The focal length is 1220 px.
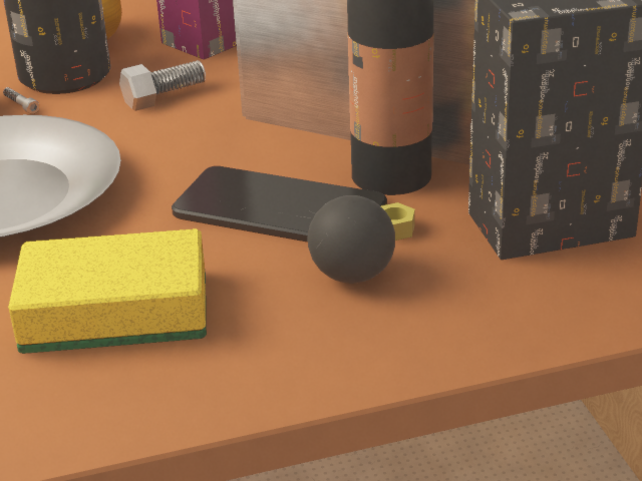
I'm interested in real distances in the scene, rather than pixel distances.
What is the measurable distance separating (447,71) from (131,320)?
0.309 m

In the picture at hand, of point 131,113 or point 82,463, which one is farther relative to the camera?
point 131,113

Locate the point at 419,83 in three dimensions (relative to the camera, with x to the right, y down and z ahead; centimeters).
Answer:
(6.9, -10.9, 84.6)

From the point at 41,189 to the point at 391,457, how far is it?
77.8 cm

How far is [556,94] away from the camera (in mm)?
751

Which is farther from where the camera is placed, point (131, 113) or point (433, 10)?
point (131, 113)

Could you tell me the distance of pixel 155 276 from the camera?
746mm

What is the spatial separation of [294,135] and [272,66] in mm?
57

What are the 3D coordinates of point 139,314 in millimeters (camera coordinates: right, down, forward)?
(-108, 44, 734)

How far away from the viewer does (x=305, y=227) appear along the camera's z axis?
838 mm

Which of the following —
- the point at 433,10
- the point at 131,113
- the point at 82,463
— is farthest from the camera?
the point at 131,113

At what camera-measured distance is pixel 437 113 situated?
91.1 centimetres

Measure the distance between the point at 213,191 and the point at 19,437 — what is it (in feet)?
0.870

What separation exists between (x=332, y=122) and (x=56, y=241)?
267 millimetres

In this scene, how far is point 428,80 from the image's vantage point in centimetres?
85.4

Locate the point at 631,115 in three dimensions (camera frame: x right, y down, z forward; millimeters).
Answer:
(198, -80, 774)

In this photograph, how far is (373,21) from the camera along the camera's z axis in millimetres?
817

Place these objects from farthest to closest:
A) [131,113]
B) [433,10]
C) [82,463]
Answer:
[131,113] > [433,10] > [82,463]

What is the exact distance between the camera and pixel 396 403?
0.692 metres

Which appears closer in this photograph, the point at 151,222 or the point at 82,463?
the point at 82,463

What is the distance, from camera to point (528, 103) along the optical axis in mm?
750

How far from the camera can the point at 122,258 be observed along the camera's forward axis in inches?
30.09

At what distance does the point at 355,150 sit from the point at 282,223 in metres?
0.086
